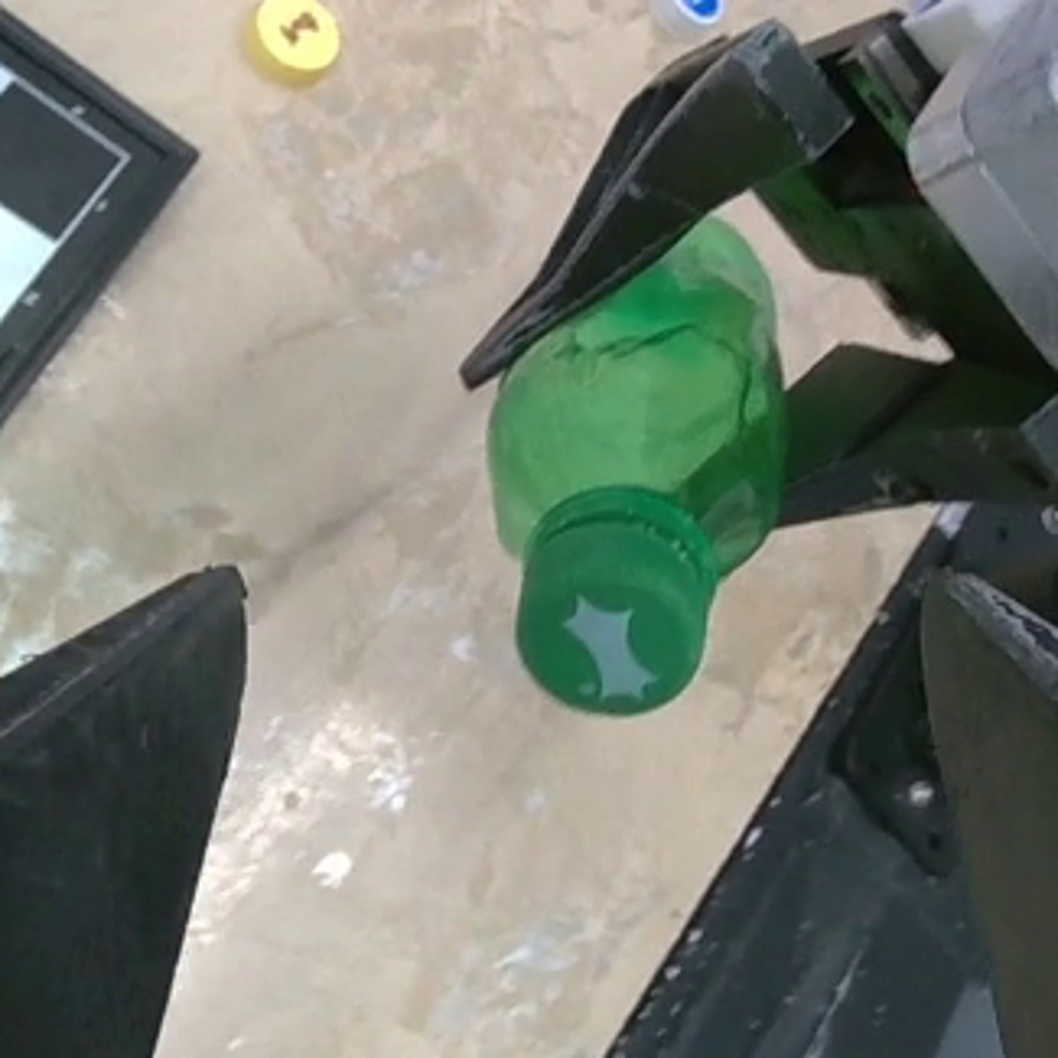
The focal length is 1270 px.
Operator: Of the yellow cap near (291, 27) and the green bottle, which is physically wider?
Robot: green bottle
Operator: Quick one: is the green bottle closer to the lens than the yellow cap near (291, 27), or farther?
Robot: closer
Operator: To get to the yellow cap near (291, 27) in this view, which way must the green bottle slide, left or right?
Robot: left
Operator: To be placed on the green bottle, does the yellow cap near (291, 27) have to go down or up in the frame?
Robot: down
